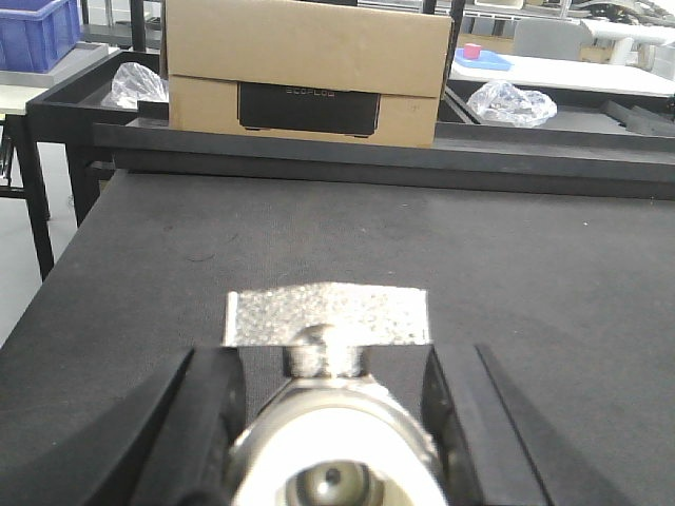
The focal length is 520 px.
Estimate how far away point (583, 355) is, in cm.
59.0
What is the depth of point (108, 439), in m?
0.076
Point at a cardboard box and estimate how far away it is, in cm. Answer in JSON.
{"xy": [307, 63], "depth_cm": 83.5}
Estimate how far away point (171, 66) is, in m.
0.818
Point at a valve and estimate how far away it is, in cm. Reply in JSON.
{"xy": [335, 436], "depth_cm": 8.5}
